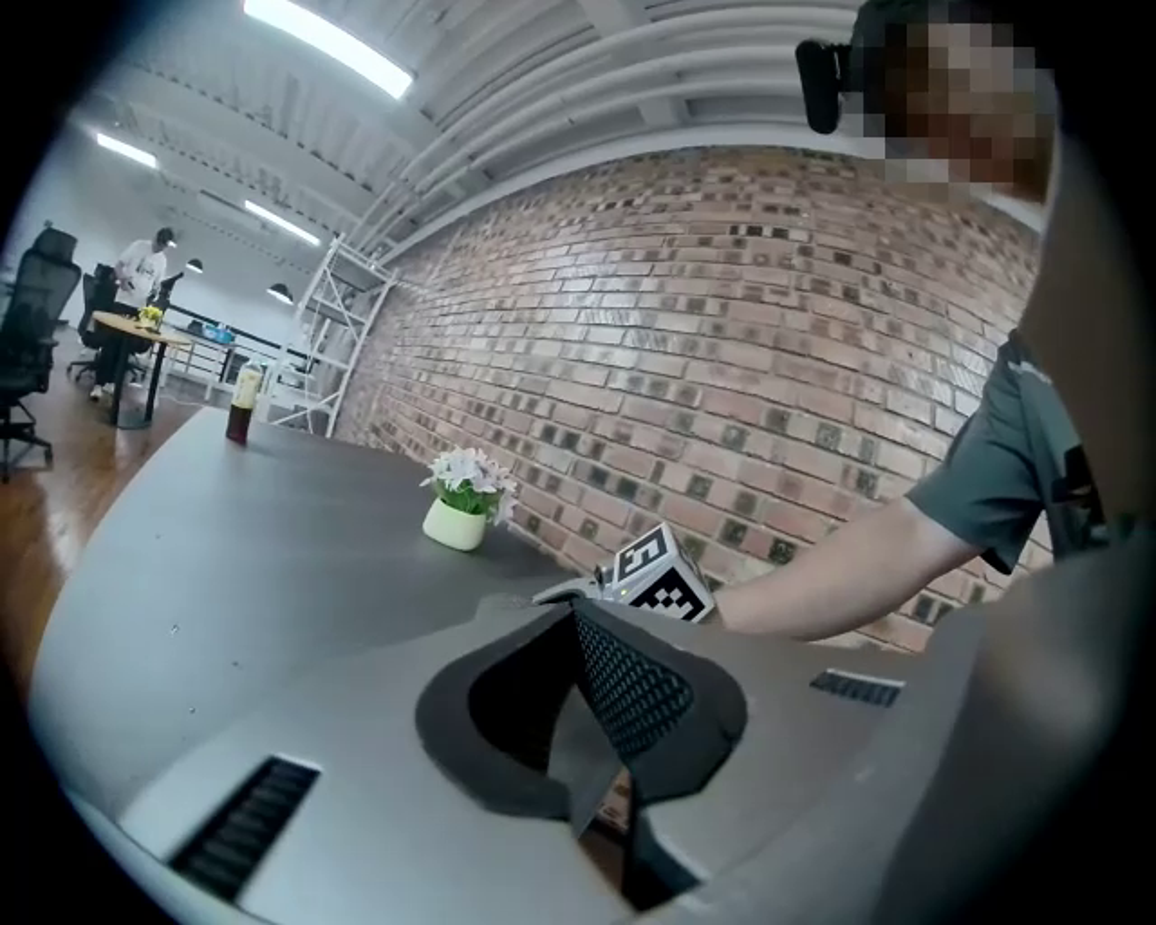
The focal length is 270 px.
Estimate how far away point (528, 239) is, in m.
1.019
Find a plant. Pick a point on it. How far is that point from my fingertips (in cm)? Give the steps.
Where the fingertips would meet: at (596, 584), depth ≈ 11.0 cm
Plant: at (466, 479), depth ≈ 49.8 cm
Ahead = object depth - fingertip depth = 49.8 - 11.0 = 38.8 cm
Right of the fingertips ≈ -21.9 cm
Down from the fingertips ≈ -1.5 cm
Distance = √(ahead² + right² + down²) = √(38.8² + (-21.9)² + (-1.5)²) = 44.6 cm
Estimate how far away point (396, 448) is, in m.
1.201
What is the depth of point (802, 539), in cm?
41.4
